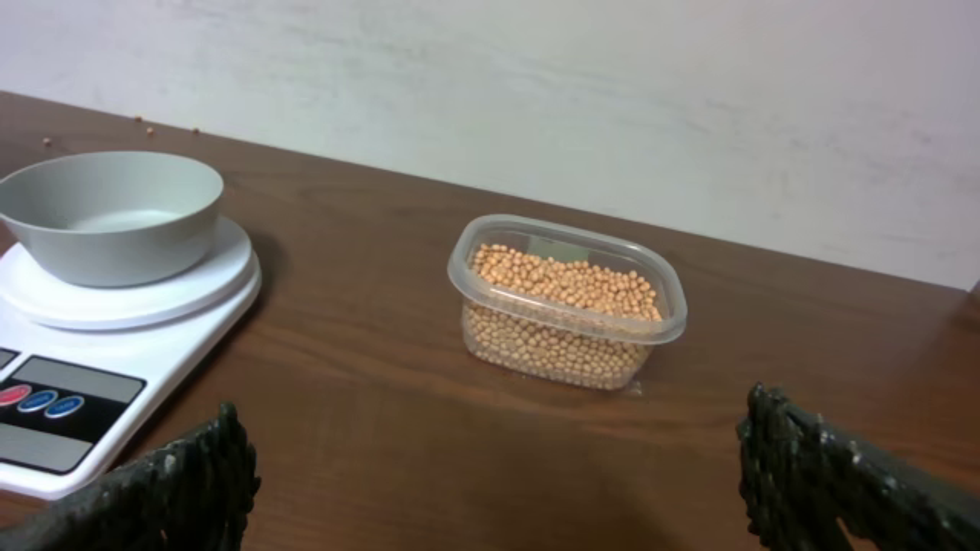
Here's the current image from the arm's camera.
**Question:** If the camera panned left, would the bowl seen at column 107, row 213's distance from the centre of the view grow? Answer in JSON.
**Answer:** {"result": "no"}

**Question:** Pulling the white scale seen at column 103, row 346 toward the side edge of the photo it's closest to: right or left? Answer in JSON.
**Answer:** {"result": "left"}

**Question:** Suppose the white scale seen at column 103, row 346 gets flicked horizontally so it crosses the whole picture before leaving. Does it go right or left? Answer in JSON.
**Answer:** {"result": "right"}

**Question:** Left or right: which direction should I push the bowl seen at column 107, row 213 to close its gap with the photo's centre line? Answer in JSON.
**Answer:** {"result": "right"}

